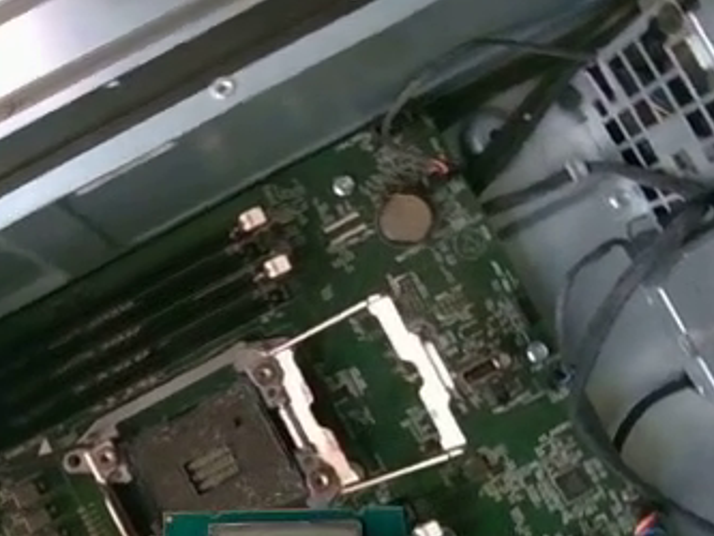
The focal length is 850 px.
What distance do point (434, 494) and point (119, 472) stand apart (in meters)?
0.12

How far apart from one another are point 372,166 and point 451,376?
9.0cm

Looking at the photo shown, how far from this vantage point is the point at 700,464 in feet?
1.20

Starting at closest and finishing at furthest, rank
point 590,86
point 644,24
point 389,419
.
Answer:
1. point 644,24
2. point 389,419
3. point 590,86

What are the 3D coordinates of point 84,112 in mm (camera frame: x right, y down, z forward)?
(-62, -35, 188)

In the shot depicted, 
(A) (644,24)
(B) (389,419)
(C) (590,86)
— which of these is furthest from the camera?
(C) (590,86)

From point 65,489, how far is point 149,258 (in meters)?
0.10

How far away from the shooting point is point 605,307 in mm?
296

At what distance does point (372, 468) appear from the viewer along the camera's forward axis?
0.34 m

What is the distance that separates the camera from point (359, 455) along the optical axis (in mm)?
335

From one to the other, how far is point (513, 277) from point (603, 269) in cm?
4.4

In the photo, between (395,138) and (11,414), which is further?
(395,138)

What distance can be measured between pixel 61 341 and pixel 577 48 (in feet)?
0.77

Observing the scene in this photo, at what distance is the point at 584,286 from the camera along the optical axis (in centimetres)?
36.8

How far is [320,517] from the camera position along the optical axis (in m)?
0.17

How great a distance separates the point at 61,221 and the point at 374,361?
0.468 ft

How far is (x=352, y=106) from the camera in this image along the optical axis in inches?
12.31

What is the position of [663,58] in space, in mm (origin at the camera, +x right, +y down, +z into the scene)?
(103, -71, 308)

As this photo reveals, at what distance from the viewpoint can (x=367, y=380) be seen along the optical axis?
33.9cm

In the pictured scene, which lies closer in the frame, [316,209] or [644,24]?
[644,24]

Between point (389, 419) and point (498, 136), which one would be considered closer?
point (389, 419)

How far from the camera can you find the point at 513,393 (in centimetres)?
34.6

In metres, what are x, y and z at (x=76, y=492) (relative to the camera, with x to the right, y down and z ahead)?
(-0.110, 0.088, 0.320)
